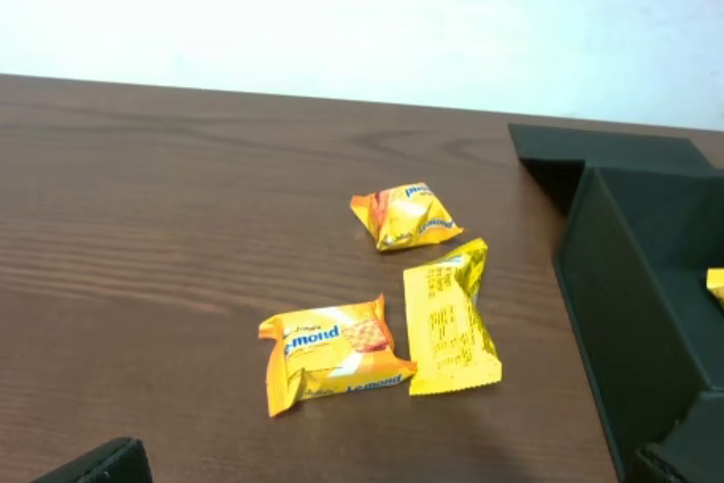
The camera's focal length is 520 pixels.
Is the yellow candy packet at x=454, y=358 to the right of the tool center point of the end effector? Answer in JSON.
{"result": true}

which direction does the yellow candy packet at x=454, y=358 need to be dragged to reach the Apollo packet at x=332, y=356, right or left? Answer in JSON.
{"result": "left"}

